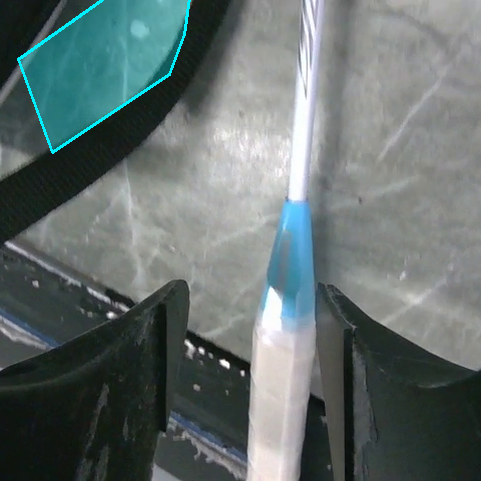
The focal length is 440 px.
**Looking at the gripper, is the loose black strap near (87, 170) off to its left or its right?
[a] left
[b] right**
a

